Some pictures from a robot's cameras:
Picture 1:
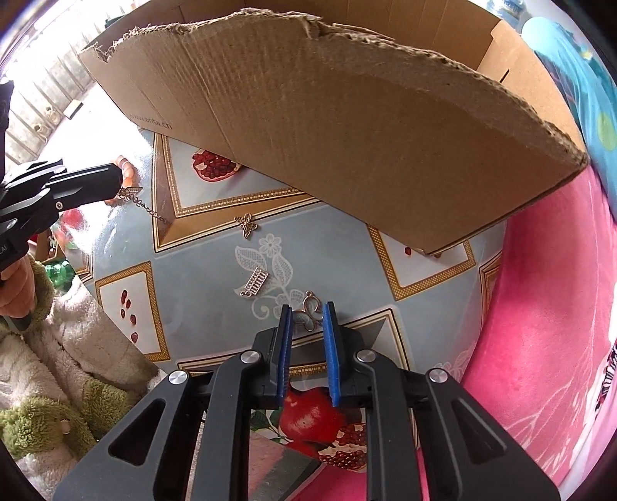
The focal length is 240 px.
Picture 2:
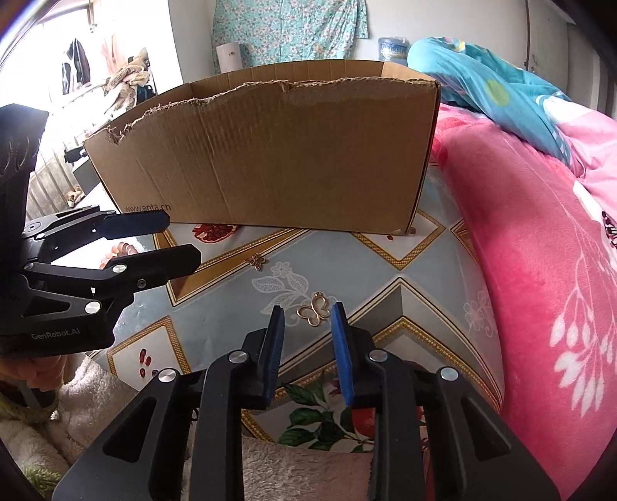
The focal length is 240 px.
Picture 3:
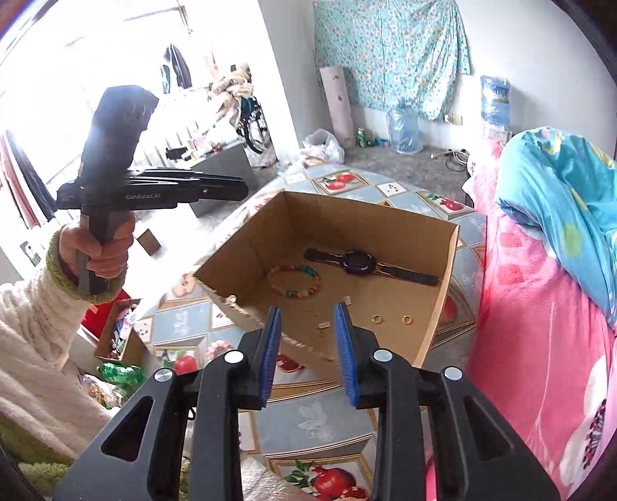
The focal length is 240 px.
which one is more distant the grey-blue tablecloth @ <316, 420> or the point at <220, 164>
The point at <220, 164>

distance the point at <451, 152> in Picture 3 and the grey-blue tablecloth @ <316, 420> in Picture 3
2130 mm

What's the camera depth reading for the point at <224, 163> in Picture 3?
1523 mm

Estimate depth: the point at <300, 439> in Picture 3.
219 mm

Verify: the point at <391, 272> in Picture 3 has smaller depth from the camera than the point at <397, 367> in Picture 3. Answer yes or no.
No

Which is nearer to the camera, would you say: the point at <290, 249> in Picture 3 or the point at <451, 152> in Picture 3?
The point at <290, 249> in Picture 3

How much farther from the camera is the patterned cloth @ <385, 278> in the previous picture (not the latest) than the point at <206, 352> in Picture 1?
23 mm

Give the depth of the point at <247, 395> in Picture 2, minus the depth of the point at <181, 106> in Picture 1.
-40 mm

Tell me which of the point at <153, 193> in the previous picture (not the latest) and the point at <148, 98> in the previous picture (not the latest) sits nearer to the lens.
The point at <153, 193> in the previous picture (not the latest)

